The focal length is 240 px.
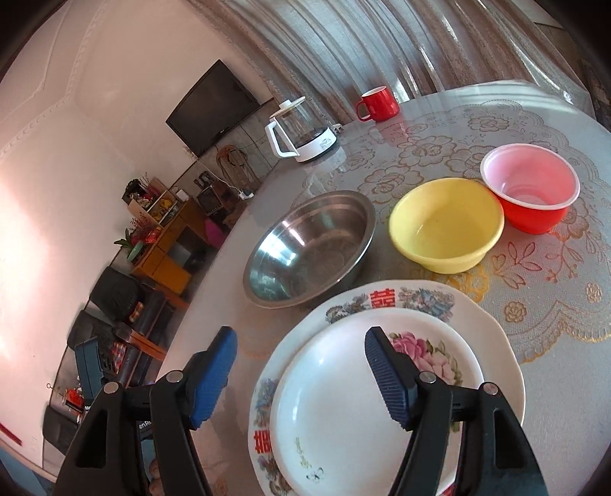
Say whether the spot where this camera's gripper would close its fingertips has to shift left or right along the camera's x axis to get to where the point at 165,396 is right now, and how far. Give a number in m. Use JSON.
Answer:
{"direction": "left", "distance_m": 0.046}

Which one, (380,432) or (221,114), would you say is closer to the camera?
(380,432)

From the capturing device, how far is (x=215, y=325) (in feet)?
1.185

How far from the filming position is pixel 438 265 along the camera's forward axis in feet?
0.533

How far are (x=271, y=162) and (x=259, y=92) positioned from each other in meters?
0.729

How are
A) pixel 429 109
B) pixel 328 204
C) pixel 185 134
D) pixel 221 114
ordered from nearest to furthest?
1. pixel 328 204
2. pixel 429 109
3. pixel 221 114
4. pixel 185 134

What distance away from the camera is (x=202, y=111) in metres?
1.750

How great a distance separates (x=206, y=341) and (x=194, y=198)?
286.5cm

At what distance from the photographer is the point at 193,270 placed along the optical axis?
286.4cm

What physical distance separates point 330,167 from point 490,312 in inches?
17.83

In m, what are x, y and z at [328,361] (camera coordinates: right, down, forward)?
(0.024, 0.078, 0.181)

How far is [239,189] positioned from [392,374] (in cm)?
248.0

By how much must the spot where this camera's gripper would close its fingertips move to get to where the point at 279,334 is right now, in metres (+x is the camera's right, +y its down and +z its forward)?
(-0.025, 0.043, 0.139)

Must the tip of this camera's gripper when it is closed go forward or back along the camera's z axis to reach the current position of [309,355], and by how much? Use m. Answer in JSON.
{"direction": "forward", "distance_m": 0.052}

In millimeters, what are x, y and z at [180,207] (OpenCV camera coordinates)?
(-1538, -760, 2683)

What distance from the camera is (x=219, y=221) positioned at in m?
2.639

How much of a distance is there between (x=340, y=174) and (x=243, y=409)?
438mm

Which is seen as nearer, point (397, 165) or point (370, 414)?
point (370, 414)

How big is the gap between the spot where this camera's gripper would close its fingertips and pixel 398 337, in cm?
8.1

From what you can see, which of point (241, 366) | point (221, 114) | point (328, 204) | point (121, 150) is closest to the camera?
point (241, 366)

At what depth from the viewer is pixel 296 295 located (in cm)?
28.9

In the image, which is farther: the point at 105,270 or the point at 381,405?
the point at 105,270

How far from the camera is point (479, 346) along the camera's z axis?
0.350 ft

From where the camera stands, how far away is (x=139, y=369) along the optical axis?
201.9 cm

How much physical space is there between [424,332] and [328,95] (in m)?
1.869

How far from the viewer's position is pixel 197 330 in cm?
38.6

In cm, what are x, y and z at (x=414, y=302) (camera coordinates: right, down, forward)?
(8.4, 2.6, 15.6)
